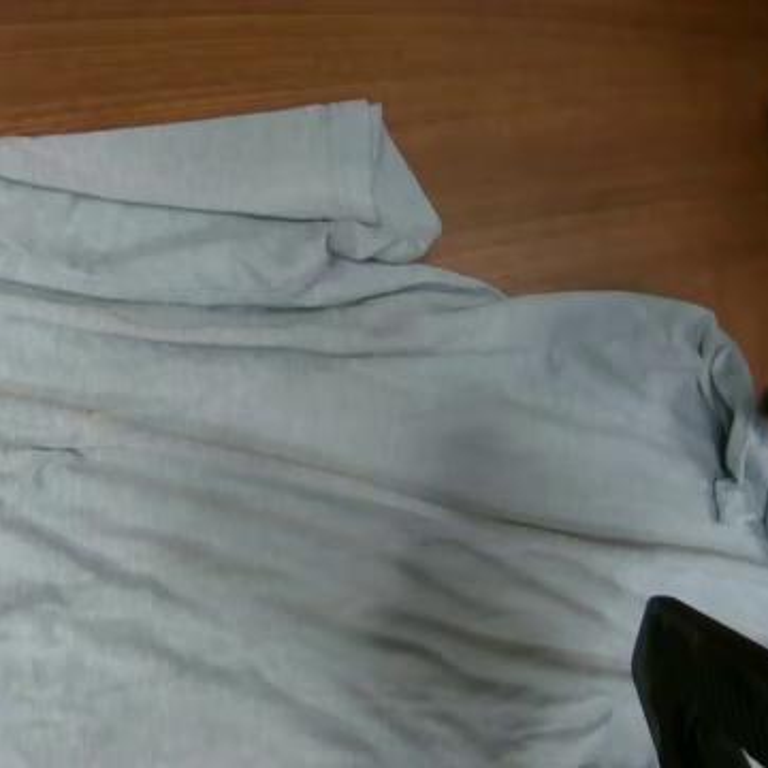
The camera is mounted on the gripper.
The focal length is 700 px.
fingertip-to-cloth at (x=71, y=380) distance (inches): 9
